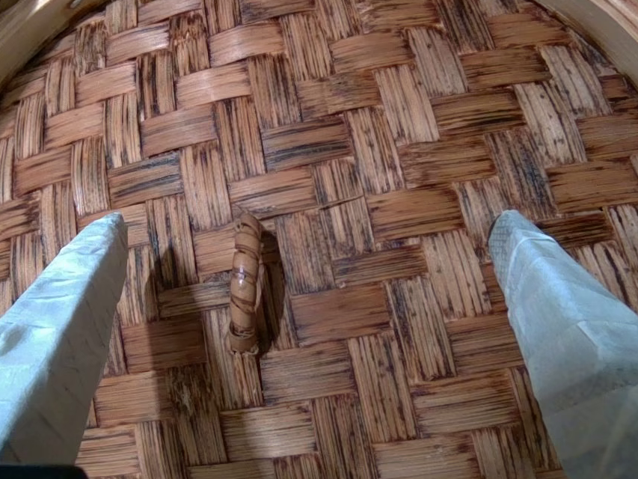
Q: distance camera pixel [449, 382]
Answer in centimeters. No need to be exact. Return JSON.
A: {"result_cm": 13}
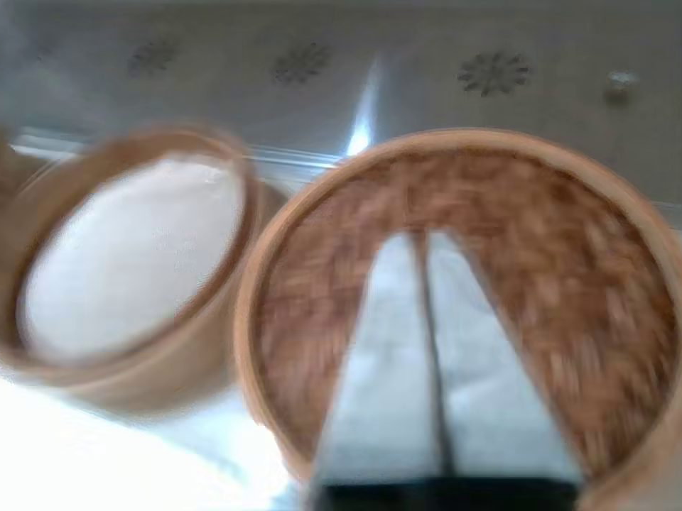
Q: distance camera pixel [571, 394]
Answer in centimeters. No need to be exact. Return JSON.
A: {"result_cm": 23}
